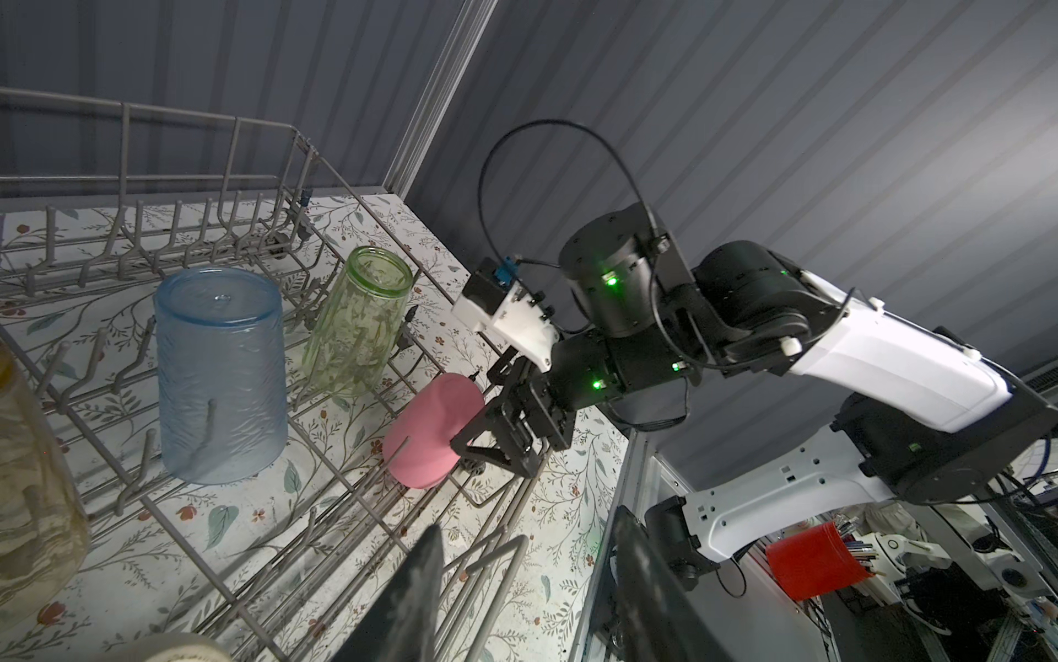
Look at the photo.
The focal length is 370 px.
The length of the blue cup is about 15.3 centimetres.
